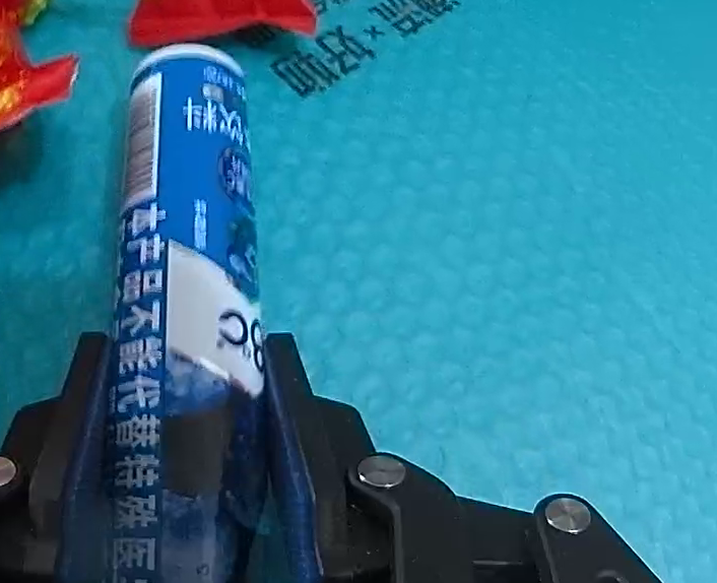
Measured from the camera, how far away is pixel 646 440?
137mm

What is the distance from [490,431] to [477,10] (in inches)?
5.05

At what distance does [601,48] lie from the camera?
187 mm

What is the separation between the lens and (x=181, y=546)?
8.6cm

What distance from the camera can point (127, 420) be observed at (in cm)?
9.5

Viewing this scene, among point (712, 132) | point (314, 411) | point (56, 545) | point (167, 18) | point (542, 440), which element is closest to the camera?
point (56, 545)

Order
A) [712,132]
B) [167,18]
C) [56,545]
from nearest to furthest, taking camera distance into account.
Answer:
[56,545], [167,18], [712,132]

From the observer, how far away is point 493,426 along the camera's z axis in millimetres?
133

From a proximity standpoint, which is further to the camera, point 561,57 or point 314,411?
point 561,57

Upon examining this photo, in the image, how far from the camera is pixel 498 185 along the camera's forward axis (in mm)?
158

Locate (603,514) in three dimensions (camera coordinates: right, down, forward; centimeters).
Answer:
(5.8, 5.1, 12.9)

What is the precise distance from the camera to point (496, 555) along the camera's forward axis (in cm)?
7.6

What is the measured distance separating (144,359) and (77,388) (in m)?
0.012

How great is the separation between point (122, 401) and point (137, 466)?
0.038 feet

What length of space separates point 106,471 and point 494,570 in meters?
0.062

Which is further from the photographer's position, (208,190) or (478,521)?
(208,190)

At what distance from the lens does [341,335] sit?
136 millimetres

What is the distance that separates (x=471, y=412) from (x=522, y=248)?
4.3 cm

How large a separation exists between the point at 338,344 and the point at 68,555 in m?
0.077

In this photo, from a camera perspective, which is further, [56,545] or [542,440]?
[542,440]

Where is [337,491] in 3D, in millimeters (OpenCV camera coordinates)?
(-2, 26, 80)

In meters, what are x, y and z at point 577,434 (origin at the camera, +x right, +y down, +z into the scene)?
(0.051, 0.033, 0.135)

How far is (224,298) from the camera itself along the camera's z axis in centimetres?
10.6
